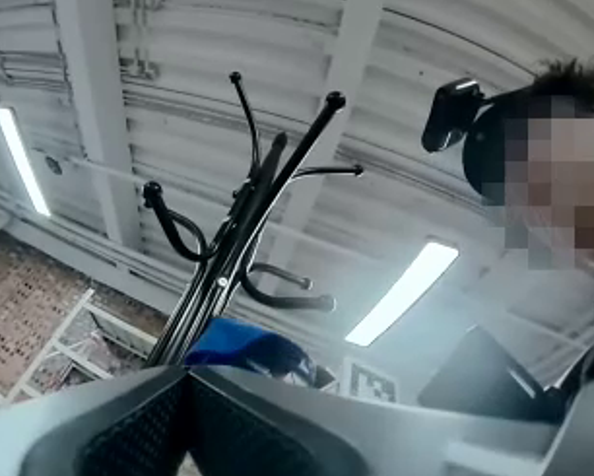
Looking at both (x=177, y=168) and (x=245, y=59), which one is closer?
(x=245, y=59)

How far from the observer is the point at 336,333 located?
3.245 metres

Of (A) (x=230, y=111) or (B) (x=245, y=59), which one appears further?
(A) (x=230, y=111)

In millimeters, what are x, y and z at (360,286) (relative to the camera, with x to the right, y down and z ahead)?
(587, 442, 2841)

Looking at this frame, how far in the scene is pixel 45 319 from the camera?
2279 millimetres

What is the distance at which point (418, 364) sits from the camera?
3065 mm

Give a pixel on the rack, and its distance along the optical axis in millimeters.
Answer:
[228,249], 346 millimeters

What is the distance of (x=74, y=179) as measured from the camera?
2482 mm

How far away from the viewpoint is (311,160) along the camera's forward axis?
5.888 feet

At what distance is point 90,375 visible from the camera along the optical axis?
2.146 m

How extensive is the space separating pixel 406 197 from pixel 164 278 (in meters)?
2.381

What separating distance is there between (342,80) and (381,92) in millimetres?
360

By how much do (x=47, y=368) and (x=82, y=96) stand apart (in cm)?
257.4

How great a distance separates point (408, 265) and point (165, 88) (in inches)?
76.60

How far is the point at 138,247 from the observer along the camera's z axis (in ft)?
10.051

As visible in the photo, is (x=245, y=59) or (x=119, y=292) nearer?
(x=245, y=59)

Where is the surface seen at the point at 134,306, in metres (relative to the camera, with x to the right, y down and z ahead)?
(-1.710, 0.787, 2.814)

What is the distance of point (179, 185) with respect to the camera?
95.10 inches
